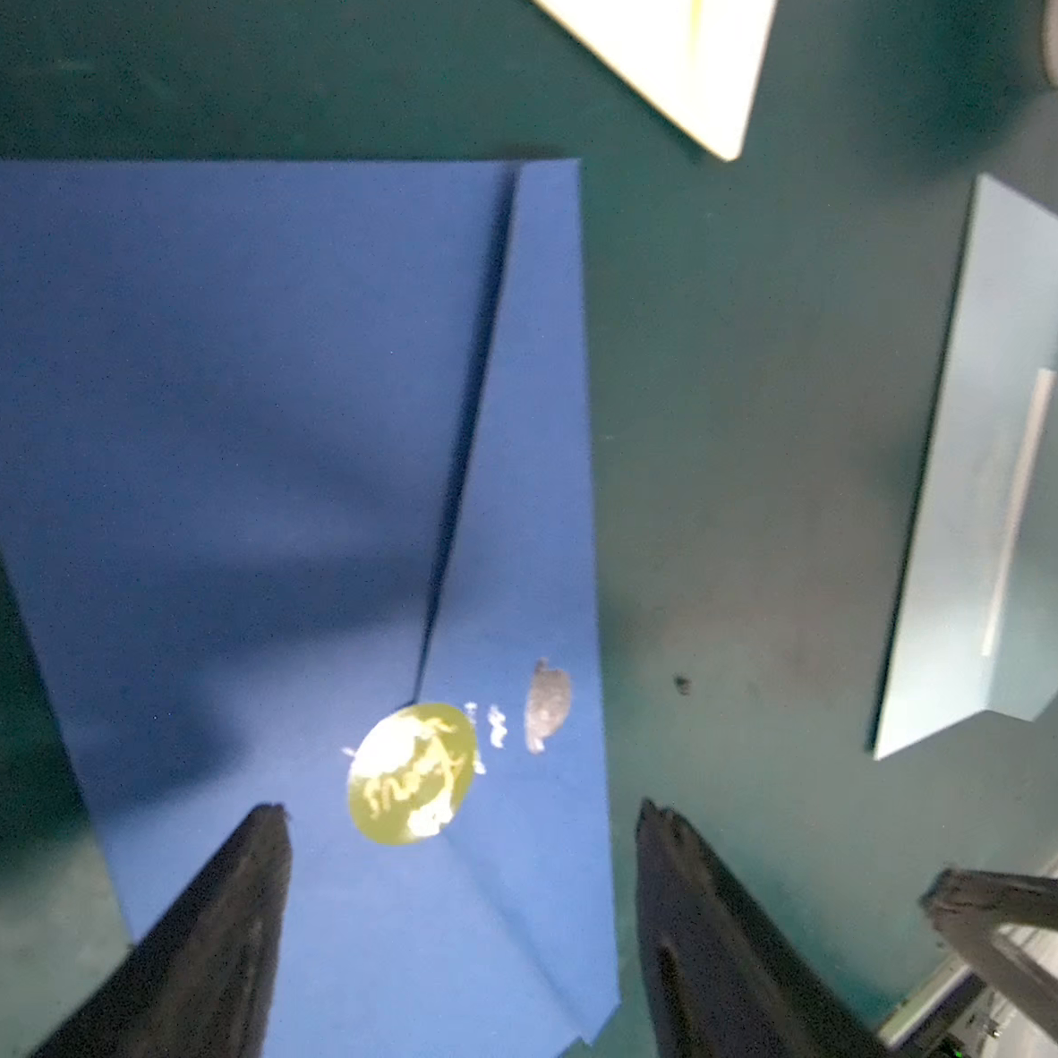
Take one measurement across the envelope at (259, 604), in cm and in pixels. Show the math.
Physical size ≈ 11.3 cm
Opposite edges: (22, 616), (594, 588)
Size in pixels = √((594 - 22)² + (616 - 588)²) = 573 px
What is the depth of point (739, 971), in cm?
6.3
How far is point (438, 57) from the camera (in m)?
0.10
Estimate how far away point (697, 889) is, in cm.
7.4
